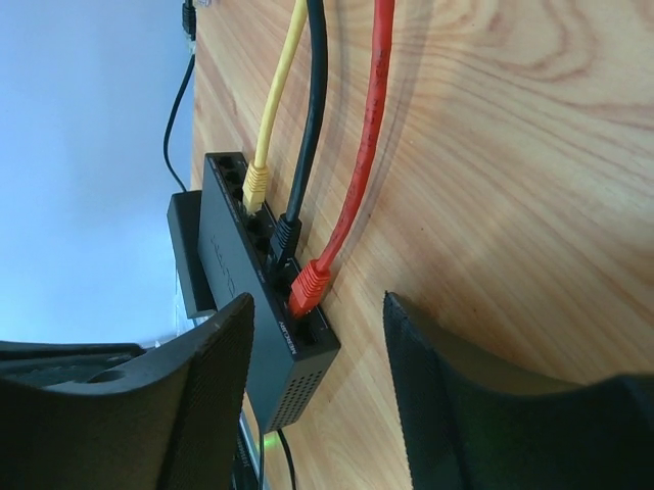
Is the gap between the fingertips and the red plug @ x=308, y=288 smaller than 5.2 cm? Format: JSON
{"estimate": true}
Give me the fingertip distance to the black plug @ x=284, y=239. Give it in cm. Format: JSON
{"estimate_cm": 5.3}
Robot, how far forward along the gripper's axis is the yellow plug @ x=255, y=184 from your fingertips (cm)? Format: JSON
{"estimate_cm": 8.3}
need to line the fingers up with the yellow plug @ x=255, y=184, which way, left or right? Format: JSON
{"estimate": "left"}
